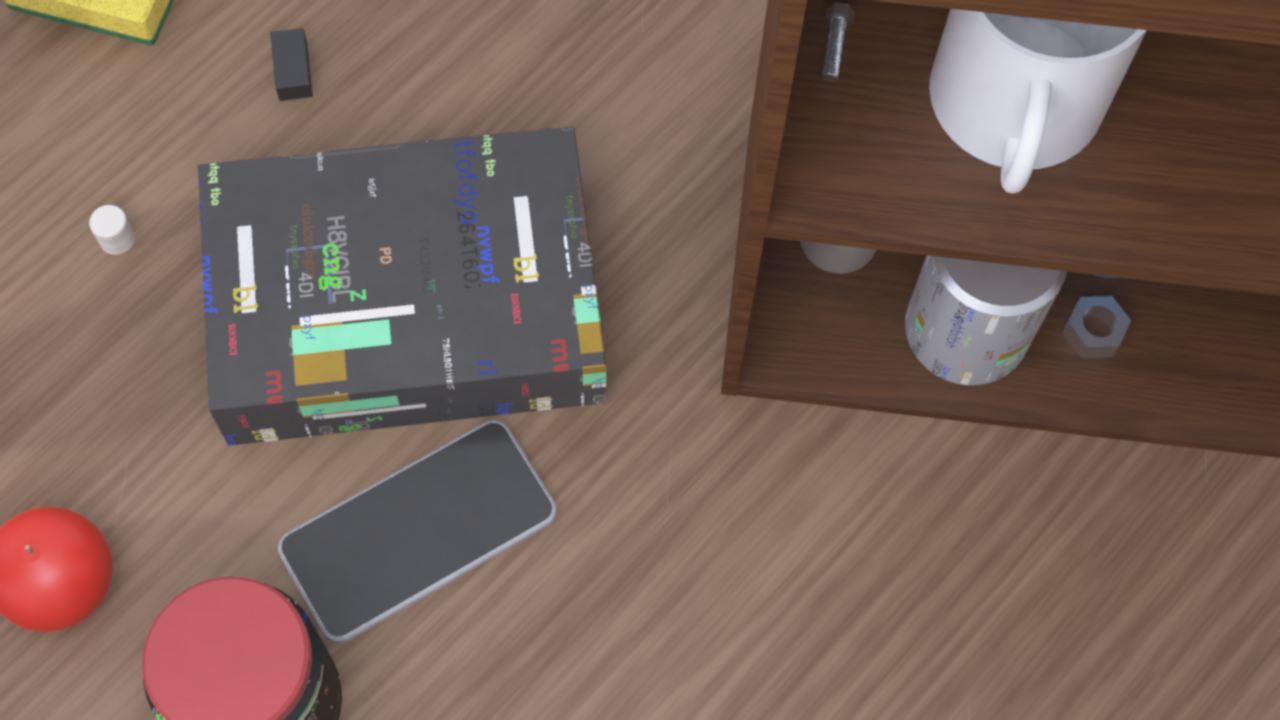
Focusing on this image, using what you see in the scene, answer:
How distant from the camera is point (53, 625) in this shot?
103.3 cm

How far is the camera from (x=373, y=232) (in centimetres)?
110.0

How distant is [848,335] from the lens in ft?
3.73

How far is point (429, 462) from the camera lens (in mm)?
1102

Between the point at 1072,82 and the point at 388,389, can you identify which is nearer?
the point at 1072,82

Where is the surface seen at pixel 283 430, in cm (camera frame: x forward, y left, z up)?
(110.0, 20.5, -4.1)

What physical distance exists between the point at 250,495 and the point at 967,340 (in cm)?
41.8

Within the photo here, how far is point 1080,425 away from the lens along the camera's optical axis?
1.12m

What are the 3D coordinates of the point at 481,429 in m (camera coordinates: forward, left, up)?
(1.111, 0.092, -0.040)

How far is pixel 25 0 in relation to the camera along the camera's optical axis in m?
1.20

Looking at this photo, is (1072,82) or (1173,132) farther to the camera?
(1173,132)

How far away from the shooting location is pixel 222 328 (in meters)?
1.07

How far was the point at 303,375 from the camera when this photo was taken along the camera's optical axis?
1066 mm

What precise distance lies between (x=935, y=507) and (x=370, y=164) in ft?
1.26

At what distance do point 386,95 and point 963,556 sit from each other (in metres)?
0.46

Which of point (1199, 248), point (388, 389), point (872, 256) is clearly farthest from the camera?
point (872, 256)

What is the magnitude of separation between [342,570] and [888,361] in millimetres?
340
